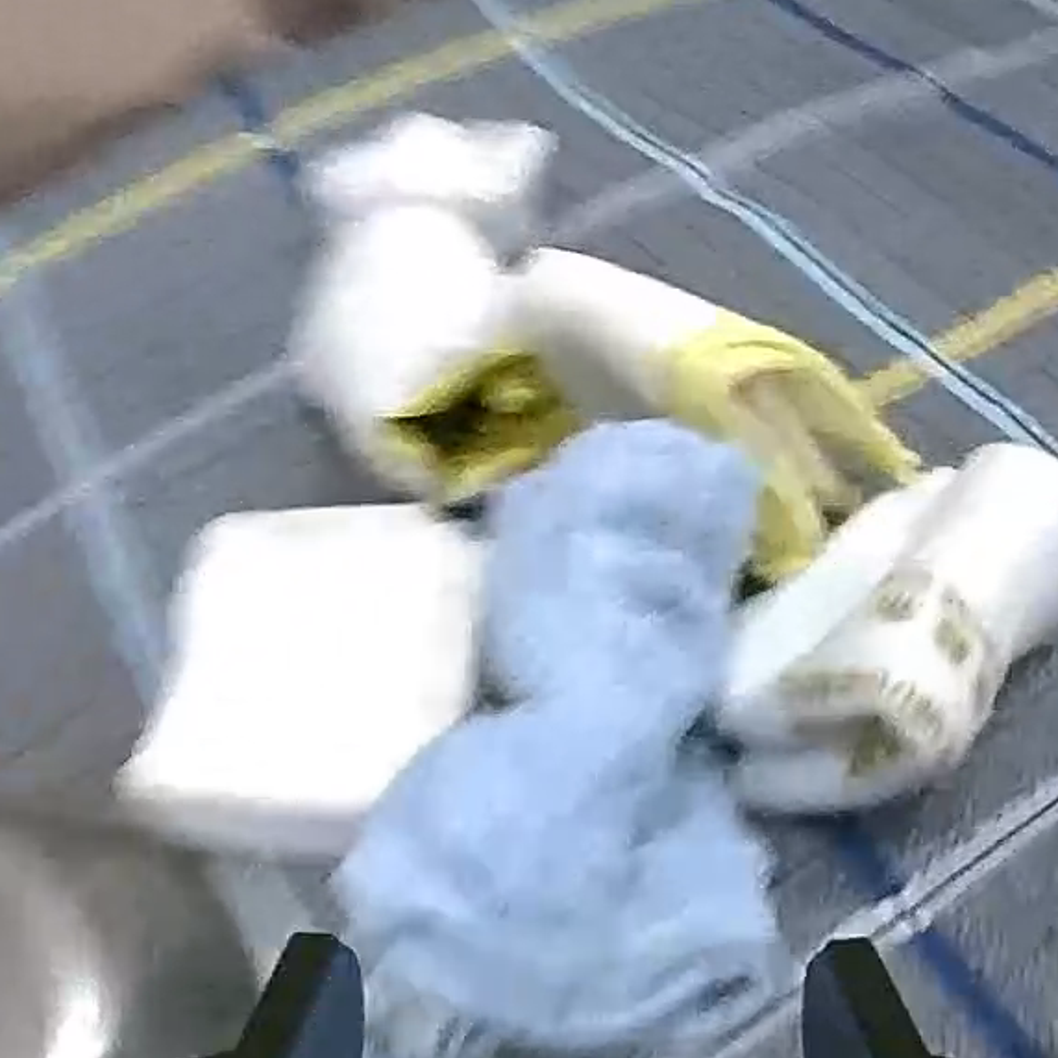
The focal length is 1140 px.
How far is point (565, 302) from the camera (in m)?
0.22
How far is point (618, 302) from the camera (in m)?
0.20
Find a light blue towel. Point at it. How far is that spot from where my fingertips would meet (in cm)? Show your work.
Where the fingertips would meet: at (574, 951), depth ≈ 13.1 cm
Light blue towel: at (561, 885), depth ≈ 17.3 cm
Ahead = object depth − fingertip depth = 17.3 − 13.1 = 4.2 cm
Right of the fingertips ≈ -0.2 cm
Down from the fingertips ≈ 0.1 cm
Total distance = √(ahead² + right² + down²) = √(4.2² + (-0.2)² + 0.1²) = 4.2 cm
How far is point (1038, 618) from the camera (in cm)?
18.9
